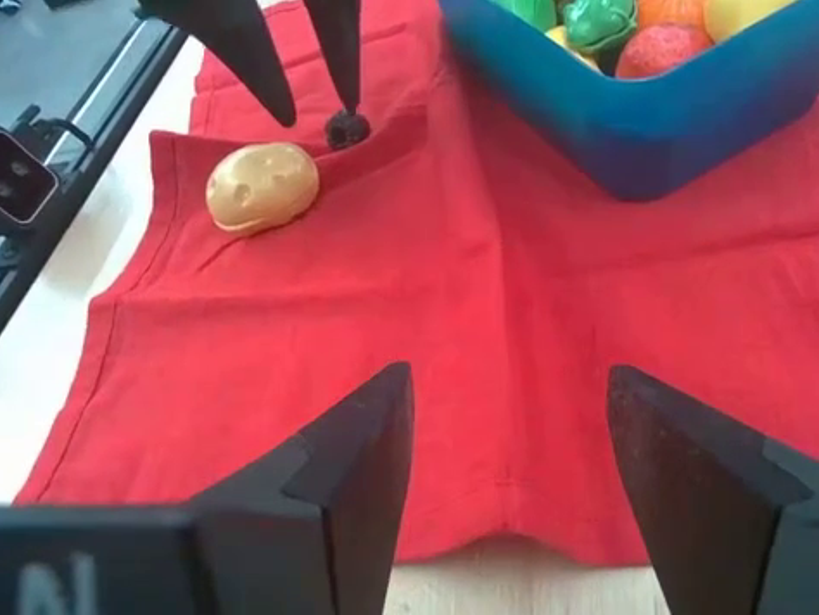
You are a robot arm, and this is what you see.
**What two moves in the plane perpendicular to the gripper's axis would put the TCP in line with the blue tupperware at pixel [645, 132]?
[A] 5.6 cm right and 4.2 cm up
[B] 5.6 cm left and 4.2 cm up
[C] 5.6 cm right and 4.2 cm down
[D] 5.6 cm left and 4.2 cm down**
[A]

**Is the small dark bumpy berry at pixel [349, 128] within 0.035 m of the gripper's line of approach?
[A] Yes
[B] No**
[B]

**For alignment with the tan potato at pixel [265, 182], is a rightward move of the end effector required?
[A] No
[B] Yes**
[A]

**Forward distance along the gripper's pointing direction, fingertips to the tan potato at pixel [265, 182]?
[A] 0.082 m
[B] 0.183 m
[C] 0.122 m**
[B]

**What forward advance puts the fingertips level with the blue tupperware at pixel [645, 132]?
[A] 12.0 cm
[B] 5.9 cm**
[A]

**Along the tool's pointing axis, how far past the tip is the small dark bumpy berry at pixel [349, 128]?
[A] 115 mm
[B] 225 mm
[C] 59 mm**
[B]

